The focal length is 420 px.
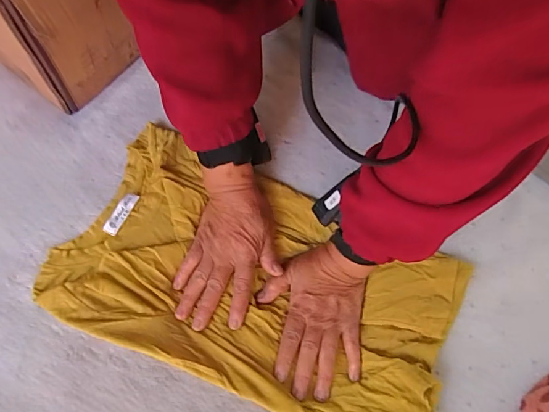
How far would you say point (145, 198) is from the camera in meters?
0.507

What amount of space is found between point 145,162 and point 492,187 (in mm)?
383

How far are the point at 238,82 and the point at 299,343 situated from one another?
0.283 meters

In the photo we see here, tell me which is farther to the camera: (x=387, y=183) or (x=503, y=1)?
(x=387, y=183)

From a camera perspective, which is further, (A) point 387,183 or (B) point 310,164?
(B) point 310,164

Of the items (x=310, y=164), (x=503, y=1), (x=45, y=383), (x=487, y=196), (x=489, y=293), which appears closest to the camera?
(x=503, y=1)

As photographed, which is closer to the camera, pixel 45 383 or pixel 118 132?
pixel 45 383

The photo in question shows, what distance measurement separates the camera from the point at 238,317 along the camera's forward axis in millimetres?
457

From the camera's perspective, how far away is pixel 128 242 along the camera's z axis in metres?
0.482

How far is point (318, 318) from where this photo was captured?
46.3 centimetres

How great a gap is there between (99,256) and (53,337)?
0.317 ft

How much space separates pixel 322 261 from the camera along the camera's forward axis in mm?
478

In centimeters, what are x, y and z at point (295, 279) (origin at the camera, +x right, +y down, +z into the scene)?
(2.4, 8.4, 48.1)

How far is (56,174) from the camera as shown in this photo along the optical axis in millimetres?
521

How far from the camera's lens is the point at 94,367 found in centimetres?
42.0

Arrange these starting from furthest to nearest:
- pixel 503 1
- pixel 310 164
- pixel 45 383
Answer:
pixel 310 164 > pixel 45 383 > pixel 503 1

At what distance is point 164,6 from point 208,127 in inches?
4.54

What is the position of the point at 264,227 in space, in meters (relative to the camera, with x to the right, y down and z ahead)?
(-0.012, 0.025, 0.478)

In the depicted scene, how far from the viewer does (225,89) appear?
1.375 feet

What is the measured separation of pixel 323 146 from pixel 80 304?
336 millimetres

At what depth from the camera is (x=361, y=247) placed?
15.93 inches

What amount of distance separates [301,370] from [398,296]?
0.136 m

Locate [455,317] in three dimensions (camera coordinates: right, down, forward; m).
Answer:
(0.195, 0.122, 0.462)
